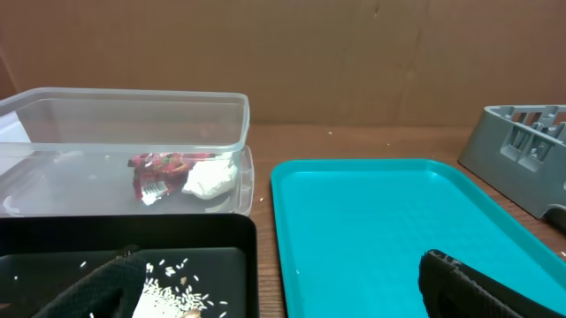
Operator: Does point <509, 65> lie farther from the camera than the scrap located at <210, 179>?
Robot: Yep
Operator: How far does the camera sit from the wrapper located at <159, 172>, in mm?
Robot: 319 mm
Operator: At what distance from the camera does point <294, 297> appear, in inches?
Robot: 10.2 in
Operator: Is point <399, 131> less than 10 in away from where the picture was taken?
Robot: Nope
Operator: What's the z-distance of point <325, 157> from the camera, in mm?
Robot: 502 mm
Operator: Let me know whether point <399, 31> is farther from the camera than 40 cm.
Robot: Yep
